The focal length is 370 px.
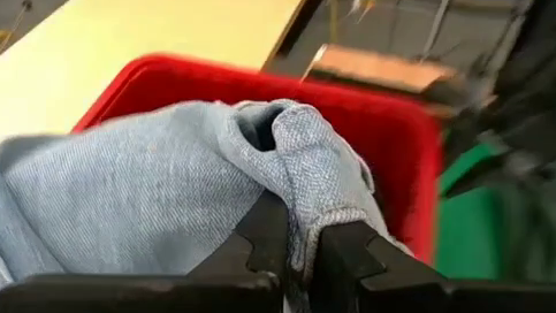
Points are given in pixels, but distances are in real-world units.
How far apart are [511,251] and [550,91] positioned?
0.310 meters

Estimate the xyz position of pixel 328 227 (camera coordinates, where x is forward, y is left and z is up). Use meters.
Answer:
(0.081, -0.011, -0.015)

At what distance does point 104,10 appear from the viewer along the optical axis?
1067mm

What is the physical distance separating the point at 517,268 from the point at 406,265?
0.590 meters

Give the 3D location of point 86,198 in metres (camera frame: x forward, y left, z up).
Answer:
(0.125, 0.066, -0.015)

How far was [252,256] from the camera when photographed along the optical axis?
2.63 inches

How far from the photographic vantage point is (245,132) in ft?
0.378

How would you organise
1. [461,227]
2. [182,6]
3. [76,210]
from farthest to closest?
[182,6]
[461,227]
[76,210]

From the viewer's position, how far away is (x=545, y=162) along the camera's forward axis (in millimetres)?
392

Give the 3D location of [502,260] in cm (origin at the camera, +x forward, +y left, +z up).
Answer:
(55.9, -32.0, -14.9)

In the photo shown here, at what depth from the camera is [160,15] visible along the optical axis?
1.036 m

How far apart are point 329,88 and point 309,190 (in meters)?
0.422

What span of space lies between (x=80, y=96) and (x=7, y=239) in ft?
2.694

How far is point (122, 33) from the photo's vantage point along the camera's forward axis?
985 millimetres

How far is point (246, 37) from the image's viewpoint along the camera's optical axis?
950mm

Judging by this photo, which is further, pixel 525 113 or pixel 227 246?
pixel 525 113

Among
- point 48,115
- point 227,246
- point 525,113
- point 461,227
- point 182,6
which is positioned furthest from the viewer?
point 182,6

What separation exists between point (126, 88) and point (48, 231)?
44.6 cm

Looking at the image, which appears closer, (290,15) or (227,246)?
(227,246)

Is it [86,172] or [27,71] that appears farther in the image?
[27,71]

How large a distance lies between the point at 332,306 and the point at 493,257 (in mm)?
586

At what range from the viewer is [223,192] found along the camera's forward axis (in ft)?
0.379

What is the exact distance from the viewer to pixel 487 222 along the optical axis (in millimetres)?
599
